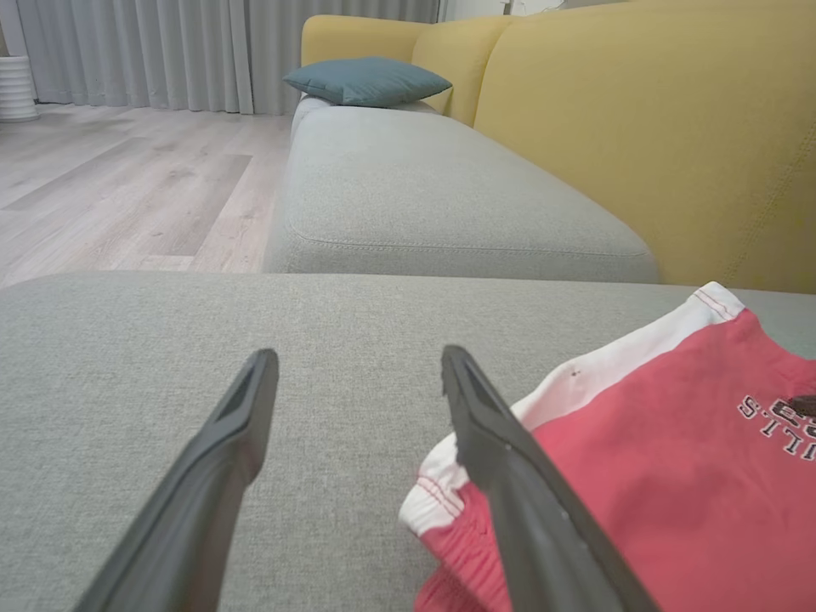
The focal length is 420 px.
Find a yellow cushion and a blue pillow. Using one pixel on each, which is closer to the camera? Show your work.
Yellow cushion: pixel (706, 111), depth ≈ 55.4 cm
Blue pillow: pixel (370, 82), depth ≈ 143.1 cm
Comparison: 55.4 < 143.1
Closer: yellow cushion
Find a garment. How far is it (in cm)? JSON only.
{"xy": [740, 494], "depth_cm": 17.9}
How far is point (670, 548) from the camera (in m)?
0.154
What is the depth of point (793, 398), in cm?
23.1
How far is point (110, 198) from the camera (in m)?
1.501
